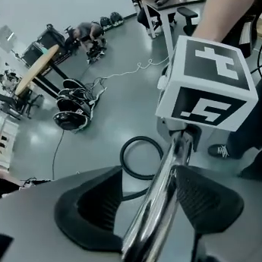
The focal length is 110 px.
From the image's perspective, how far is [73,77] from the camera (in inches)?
84.94

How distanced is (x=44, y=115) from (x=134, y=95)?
6.551 ft

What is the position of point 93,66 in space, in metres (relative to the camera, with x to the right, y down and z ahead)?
(-0.787, -1.241, 2.028)

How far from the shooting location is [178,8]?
1.757ft

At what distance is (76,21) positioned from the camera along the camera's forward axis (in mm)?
2388

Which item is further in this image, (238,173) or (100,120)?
(100,120)

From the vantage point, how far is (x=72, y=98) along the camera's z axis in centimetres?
128.1

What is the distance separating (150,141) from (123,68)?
49.47 inches

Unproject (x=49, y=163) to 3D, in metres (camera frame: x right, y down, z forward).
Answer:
(-1.195, 0.495, 1.565)

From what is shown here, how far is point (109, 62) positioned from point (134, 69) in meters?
0.65

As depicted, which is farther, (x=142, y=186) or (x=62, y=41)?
(x=62, y=41)

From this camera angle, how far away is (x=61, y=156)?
1.49 metres

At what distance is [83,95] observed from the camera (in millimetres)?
1413

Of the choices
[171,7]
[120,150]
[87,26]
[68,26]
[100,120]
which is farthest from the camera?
[68,26]

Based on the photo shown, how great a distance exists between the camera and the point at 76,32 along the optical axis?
6.190 ft

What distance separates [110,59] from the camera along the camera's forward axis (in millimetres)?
1876

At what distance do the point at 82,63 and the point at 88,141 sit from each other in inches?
77.81
